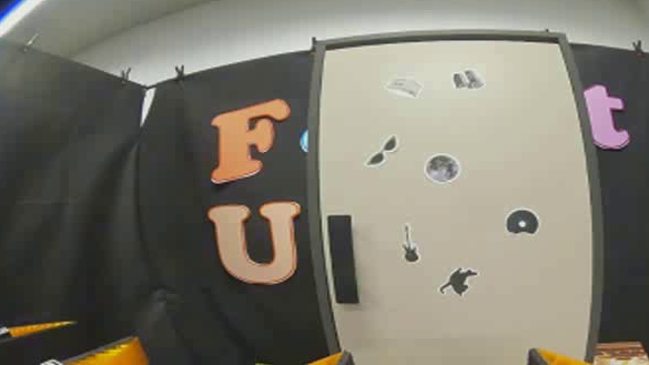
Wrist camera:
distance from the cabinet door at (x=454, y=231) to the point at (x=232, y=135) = 71.2 cm
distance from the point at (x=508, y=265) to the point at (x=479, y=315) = 7.1 cm
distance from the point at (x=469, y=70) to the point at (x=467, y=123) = 7.7 cm
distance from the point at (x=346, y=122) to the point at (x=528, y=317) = 32.3 cm
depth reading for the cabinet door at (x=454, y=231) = 32.6 cm
